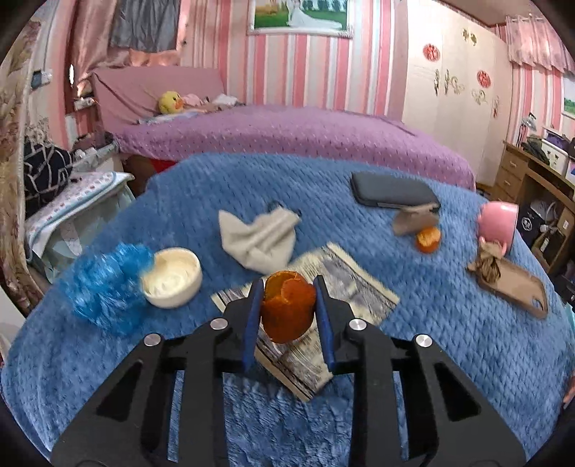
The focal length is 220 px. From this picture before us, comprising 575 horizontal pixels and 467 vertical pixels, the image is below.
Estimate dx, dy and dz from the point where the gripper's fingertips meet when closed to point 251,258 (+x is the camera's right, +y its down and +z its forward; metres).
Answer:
(-0.031, -0.008, 0.061)

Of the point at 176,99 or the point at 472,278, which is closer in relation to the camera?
the point at 472,278

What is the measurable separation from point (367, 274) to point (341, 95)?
283.1 centimetres

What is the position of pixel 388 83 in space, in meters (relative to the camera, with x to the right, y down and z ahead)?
(1.271, -1.818, 2.135)

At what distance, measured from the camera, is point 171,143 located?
983 millimetres

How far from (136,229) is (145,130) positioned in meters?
1.178

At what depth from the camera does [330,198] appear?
12.37 inches

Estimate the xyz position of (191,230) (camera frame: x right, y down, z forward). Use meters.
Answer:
(-0.109, 0.002, 0.236)

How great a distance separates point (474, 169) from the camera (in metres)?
1.913

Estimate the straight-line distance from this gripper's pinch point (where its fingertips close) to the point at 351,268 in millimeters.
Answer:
85

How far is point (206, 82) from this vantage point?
6.871 ft

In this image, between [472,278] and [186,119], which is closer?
[472,278]

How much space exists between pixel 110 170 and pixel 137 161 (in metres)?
0.188

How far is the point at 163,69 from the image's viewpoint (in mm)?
1392

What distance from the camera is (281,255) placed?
205mm

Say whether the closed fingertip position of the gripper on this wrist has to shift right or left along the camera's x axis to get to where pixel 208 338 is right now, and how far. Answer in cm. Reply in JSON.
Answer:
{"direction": "left", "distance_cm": 2.7}

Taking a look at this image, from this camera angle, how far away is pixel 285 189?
0.326 metres

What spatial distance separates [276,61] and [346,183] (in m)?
2.778

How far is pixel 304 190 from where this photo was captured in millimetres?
326

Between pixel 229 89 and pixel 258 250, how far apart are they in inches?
121.84

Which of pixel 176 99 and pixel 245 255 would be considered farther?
pixel 176 99

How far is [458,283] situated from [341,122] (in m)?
1.224

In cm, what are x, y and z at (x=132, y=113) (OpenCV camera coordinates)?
(-114.2, -84.9, 118.2)

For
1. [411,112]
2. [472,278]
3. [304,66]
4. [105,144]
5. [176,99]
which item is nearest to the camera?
[472,278]

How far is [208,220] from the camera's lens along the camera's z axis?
0.256 meters

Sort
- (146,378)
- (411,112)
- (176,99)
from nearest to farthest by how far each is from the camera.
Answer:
(146,378), (176,99), (411,112)

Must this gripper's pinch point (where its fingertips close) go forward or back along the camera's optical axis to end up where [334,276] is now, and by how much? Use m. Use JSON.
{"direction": "forward", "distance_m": 0.052}
